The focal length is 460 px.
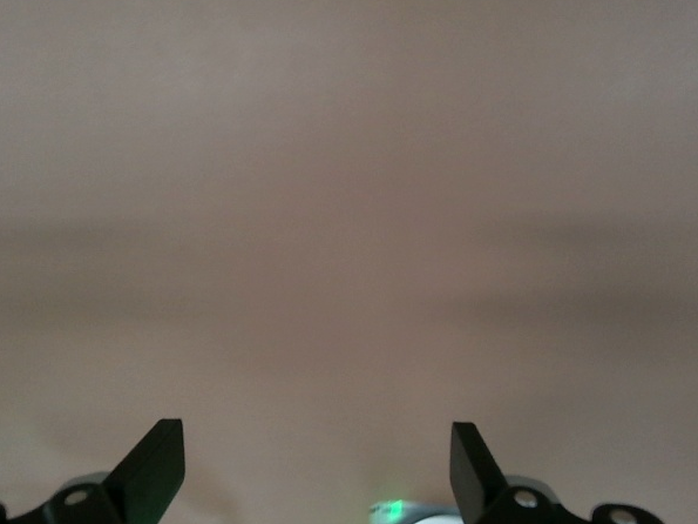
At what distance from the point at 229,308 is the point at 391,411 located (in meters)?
0.26

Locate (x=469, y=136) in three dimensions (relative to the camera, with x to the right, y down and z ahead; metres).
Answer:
(0.136, -0.140, 0.509)

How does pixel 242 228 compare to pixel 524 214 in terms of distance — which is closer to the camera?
pixel 524 214

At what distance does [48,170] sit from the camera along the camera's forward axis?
1.883 feet

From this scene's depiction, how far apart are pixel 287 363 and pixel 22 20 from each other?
0.52m

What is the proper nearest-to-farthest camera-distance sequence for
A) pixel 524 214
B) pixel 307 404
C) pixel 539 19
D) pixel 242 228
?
pixel 539 19 → pixel 524 214 → pixel 242 228 → pixel 307 404

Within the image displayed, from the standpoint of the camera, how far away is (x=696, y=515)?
0.62m

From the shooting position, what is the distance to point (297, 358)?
24.28 inches

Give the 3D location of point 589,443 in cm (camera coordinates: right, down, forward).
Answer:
(32.7, 24.7, 60.8)

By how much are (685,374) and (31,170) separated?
86.8cm

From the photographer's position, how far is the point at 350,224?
1.817ft

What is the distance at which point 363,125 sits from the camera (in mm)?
518

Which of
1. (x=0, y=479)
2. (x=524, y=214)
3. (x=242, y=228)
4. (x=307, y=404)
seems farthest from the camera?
(x=0, y=479)

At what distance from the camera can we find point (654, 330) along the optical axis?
1.807ft

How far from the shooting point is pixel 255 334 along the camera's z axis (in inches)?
24.10

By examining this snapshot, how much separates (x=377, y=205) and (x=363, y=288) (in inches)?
4.25

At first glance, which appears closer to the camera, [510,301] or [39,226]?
[510,301]

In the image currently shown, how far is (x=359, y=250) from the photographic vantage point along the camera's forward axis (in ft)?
1.84

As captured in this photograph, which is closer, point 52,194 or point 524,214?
point 524,214

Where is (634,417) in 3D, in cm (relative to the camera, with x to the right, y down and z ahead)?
(37.6, 20.5, 58.9)

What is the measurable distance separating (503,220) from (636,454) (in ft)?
1.25

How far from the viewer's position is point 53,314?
636mm

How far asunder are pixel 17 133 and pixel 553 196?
654 mm
